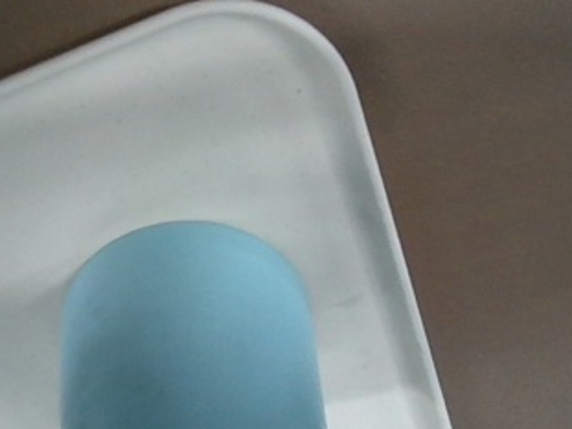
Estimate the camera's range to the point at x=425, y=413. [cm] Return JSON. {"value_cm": 24.8}
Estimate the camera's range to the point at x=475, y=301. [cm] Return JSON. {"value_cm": 23.2}
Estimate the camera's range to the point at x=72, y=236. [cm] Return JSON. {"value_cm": 19.2}
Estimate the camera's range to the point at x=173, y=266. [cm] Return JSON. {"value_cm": 18.2}
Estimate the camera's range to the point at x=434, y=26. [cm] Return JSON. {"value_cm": 18.8}
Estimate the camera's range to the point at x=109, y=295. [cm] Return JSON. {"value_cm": 18.0}
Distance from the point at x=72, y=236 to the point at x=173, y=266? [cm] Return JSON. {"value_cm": 3.2}
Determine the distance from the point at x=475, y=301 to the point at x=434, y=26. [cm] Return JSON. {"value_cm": 8.9}
